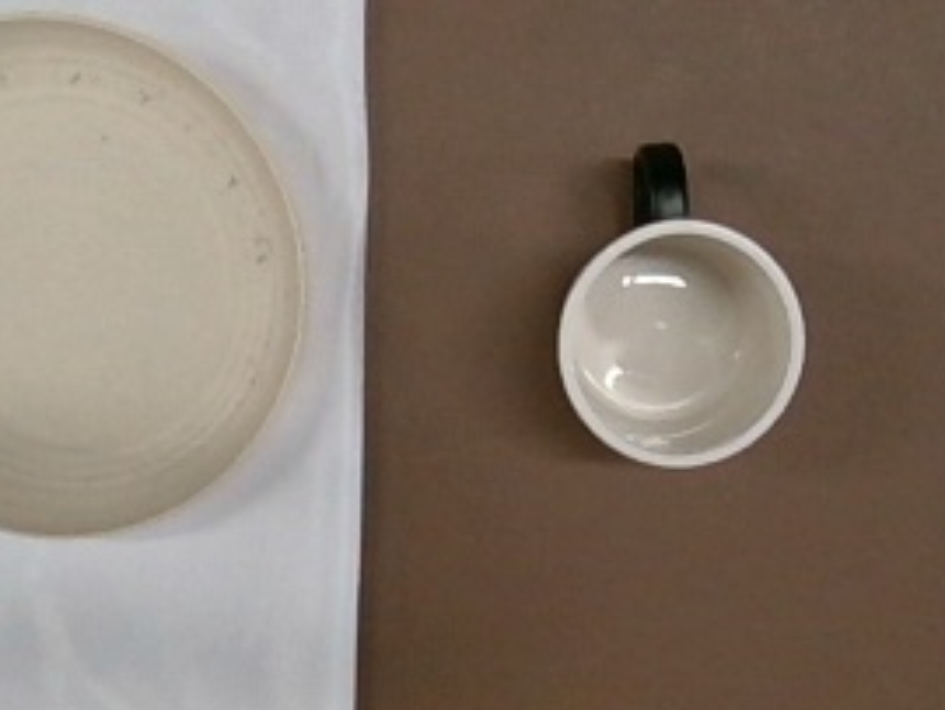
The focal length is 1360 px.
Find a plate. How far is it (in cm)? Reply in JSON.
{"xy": [54, 257], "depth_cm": 60.4}
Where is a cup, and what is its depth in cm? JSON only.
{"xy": [684, 320], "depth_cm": 59.5}
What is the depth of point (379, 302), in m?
0.609
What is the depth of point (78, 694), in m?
0.647
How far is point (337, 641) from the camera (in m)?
0.637
